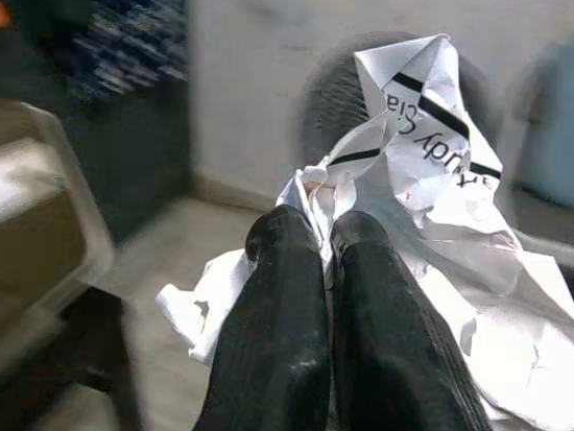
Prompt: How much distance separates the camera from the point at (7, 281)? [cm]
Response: 42.7 cm

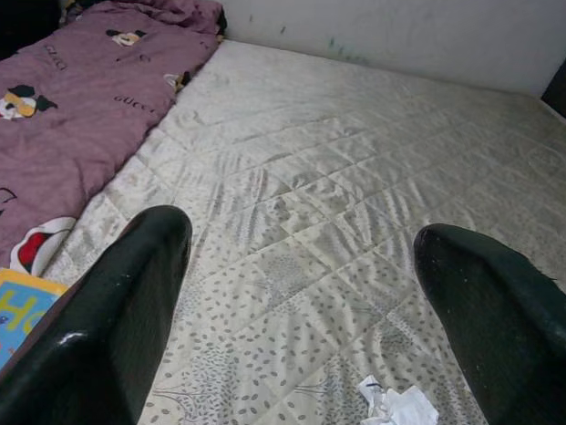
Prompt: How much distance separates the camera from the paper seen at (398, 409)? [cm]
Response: 38.2 cm

